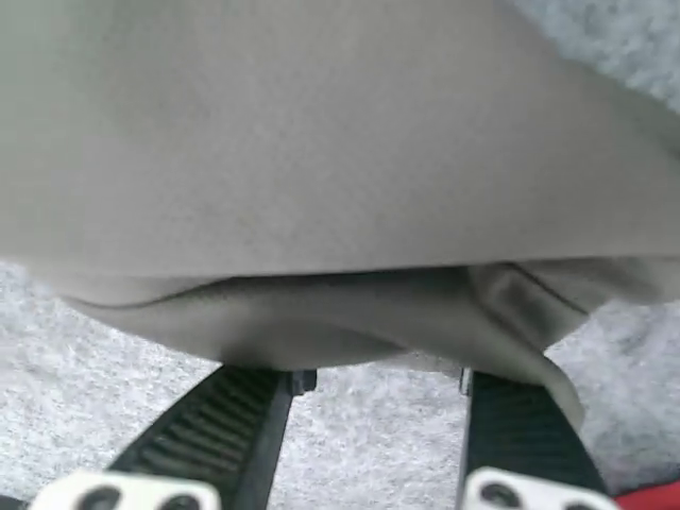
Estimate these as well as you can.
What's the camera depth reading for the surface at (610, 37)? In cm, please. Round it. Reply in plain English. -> The camera is 9 centimetres from the surface at (610, 37).
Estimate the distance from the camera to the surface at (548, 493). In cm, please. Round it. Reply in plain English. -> It's roughly 7 centimetres from the lens.
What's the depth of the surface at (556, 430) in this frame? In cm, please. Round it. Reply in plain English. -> The surface at (556, 430) sits about 9 centimetres away.
